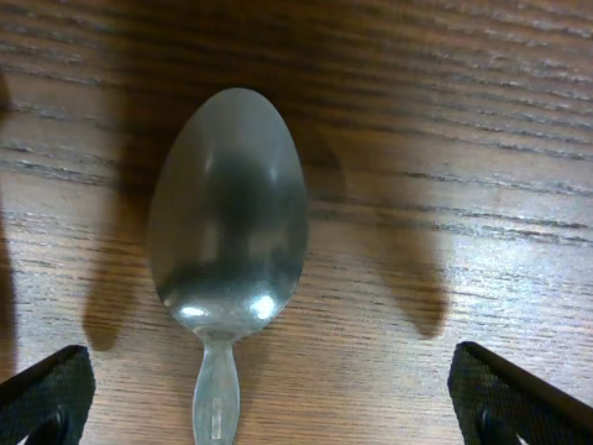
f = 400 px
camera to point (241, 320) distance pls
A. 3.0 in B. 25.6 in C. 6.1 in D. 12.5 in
A. 3.0 in
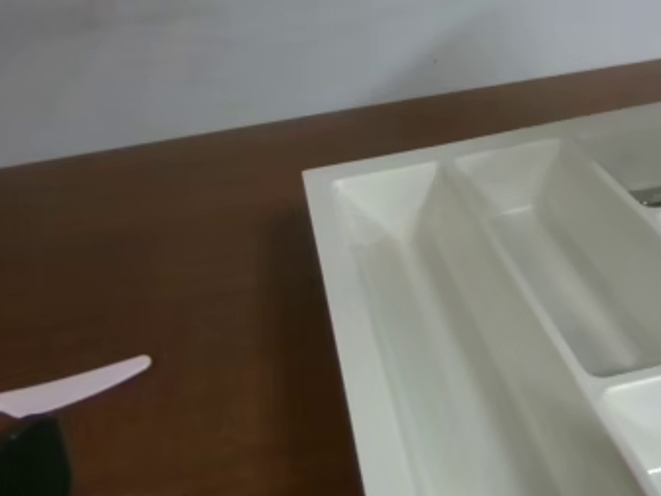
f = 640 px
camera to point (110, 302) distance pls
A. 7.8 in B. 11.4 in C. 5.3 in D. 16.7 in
D. 16.7 in
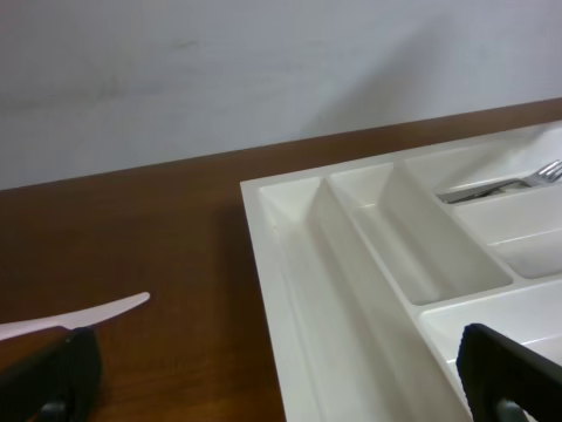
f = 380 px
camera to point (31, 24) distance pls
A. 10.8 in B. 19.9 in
B. 19.9 in
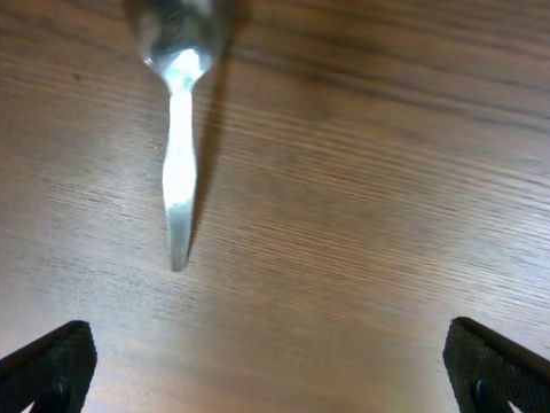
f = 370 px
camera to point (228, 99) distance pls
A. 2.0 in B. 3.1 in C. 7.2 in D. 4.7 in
D. 4.7 in
